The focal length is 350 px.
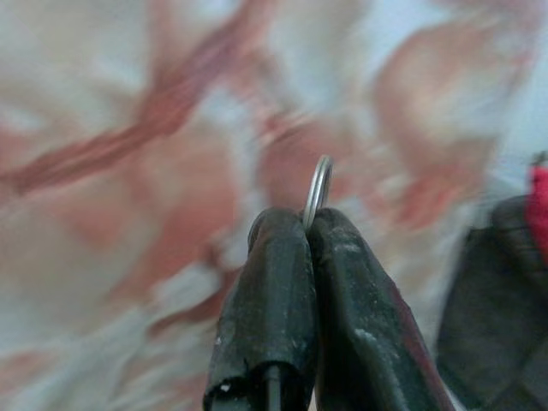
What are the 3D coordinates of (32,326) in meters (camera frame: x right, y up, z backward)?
(-0.082, -0.043, -0.117)

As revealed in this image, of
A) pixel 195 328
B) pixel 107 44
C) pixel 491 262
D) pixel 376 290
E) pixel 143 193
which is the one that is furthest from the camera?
pixel 491 262

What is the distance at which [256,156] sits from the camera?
0.126 meters

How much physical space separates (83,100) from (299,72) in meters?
0.070

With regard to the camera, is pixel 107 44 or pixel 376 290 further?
pixel 107 44

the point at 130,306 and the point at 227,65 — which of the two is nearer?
the point at 227,65

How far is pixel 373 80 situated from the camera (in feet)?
0.452

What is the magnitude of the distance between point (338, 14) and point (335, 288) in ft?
0.322

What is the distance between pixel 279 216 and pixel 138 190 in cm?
4.8

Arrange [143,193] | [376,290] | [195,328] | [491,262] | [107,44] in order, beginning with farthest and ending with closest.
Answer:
[491,262] → [195,328] → [143,193] → [107,44] → [376,290]

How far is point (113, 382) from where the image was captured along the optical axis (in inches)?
5.66

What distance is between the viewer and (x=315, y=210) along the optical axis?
0.115 meters

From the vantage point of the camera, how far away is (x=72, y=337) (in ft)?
0.412

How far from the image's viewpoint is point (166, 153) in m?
0.112

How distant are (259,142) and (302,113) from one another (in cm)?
2.0

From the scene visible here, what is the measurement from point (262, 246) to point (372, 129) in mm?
96

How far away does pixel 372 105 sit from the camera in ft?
0.466

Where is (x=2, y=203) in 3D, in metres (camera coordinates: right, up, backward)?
(-0.075, -0.001, -0.096)

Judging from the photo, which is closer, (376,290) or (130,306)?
(376,290)

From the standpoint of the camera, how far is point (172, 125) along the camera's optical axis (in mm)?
109

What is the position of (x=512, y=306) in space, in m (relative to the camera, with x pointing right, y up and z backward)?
(0.566, -0.247, -0.801)

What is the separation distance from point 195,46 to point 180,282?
0.281ft

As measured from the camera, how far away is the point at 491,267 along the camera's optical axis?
32.19 inches
